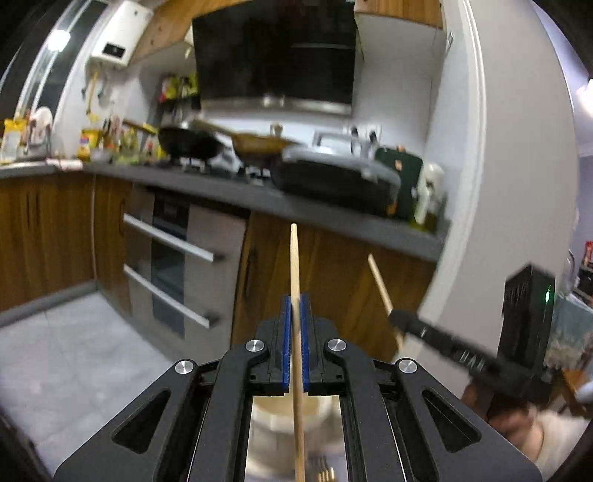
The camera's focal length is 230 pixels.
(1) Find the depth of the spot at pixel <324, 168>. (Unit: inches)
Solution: Roughly 15.9 inches from the viewpoint.
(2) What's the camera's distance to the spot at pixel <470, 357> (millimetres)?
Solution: About 107 millimetres.
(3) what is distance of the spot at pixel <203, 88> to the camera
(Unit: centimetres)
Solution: The spot at pixel <203, 88> sits about 101.9 centimetres away.
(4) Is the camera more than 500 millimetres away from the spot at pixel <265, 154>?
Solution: Yep
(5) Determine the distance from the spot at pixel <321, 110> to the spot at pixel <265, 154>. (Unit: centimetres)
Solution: ~44.1 centimetres
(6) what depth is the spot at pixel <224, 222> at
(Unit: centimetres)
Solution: Close to 56.0 centimetres.
